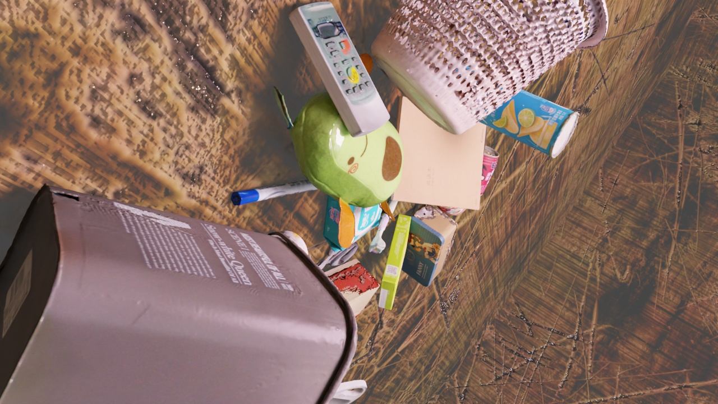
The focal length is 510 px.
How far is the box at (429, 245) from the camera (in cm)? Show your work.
Edge pixels: (438, 208), (416, 280)
Real span ~ 15.0 cm
Span in the image = sqrt((438 - 416)**2 + (280 - 208)**2) = 75 px
Depth = focal length * real span / span in the image = 510 * 15.0 / 75 = 102.0 cm
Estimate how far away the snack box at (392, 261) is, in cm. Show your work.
Edge pixels: (406, 215), (383, 308)
Real span ~ 17.3 cm
Span in the image = sqrt((406 - 383)**2 + (308 - 215)**2) = 96 px
Depth = focal length * real span / span in the image = 510 * 17.3 / 96 = 91.9 cm
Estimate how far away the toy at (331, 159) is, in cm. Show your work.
Edge pixels: (275, 89), (351, 242)
Real span ~ 20.0 cm
Span in the image = sqrt((351 - 275)**2 + (242 - 89)**2) = 171 px
Depth = focal length * real span / span in the image = 510 * 20.0 / 171 = 59.6 cm
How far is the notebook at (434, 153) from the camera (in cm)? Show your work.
Edge pixels: (407, 97), (407, 202)
Real span ~ 16.2 cm
Span in the image = 202 - 97 = 105 px
Depth = focal length * real span / span in the image = 510 * 16.2 / 105 = 78.7 cm
